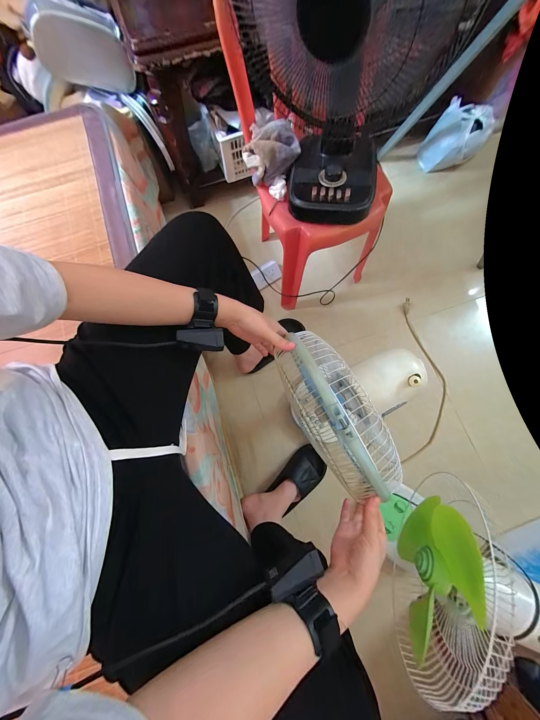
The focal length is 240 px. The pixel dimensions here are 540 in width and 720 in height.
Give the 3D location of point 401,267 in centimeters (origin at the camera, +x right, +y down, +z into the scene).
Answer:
(47.9, -33.5, 88.8)

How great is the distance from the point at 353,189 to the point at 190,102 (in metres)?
0.675

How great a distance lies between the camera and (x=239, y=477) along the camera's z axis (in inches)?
27.28

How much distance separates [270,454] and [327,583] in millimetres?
472

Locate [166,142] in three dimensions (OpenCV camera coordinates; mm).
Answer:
(-320, -670, 751)

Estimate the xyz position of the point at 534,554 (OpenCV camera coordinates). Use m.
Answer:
(0.686, 0.503, 0.632)

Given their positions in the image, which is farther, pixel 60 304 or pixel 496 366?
pixel 496 366

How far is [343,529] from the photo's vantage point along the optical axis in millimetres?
385

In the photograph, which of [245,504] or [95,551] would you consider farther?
[245,504]

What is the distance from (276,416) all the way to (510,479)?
0.727m

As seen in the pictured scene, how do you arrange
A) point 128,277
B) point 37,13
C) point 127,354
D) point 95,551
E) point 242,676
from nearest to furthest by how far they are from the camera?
point 242,676, point 95,551, point 128,277, point 127,354, point 37,13

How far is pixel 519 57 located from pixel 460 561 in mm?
1483

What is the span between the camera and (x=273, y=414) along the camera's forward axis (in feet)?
2.586

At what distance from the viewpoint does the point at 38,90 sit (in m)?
0.631

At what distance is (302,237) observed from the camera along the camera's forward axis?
0.600 m

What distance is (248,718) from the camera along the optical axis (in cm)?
21.5

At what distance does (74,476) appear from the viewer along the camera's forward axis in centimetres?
26.1

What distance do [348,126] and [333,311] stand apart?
488mm

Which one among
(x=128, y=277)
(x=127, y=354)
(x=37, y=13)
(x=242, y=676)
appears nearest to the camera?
(x=242, y=676)

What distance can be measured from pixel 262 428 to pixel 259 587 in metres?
0.513

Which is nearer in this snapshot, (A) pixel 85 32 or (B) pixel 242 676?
(B) pixel 242 676

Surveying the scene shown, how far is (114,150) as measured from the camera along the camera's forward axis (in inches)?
23.60

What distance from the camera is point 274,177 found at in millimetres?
596
